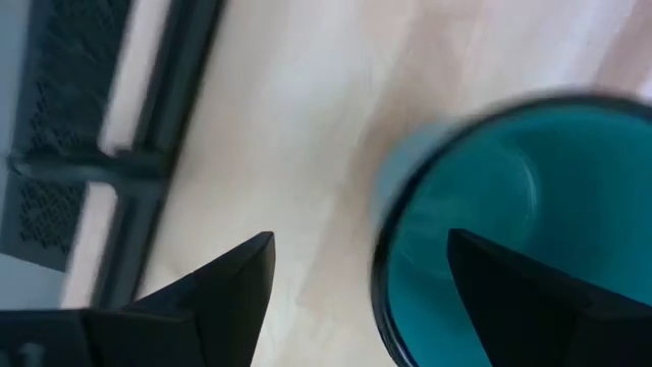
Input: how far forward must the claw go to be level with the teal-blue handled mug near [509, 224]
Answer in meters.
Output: 0.071 meters
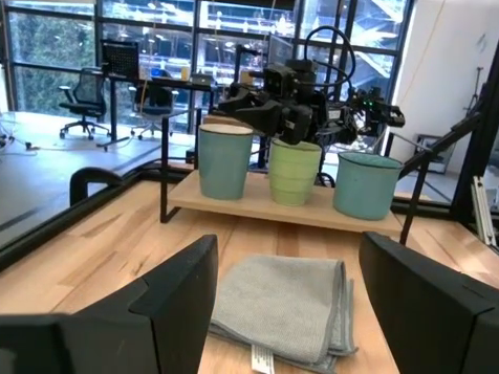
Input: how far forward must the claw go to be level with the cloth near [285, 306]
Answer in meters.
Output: 0.213 meters
